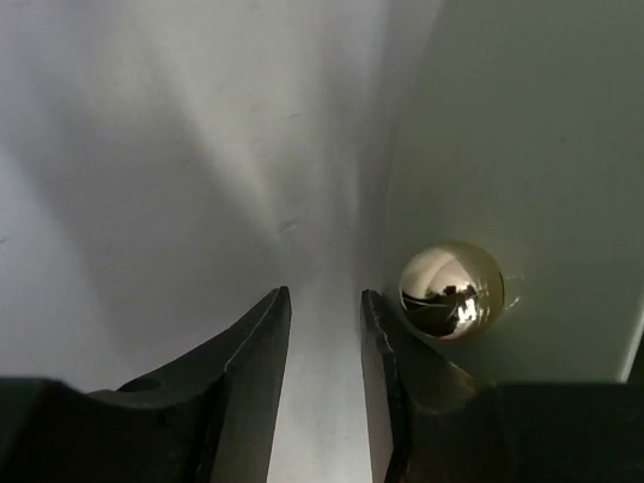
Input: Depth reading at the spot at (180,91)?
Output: about 4.7 in
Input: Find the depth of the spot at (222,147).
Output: about 5.0 in
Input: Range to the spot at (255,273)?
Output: about 5.7 in
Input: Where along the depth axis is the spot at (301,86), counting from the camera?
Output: about 5.3 in
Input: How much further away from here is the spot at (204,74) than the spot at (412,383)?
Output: about 1.8 in
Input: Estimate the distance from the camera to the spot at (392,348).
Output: about 3.7 in
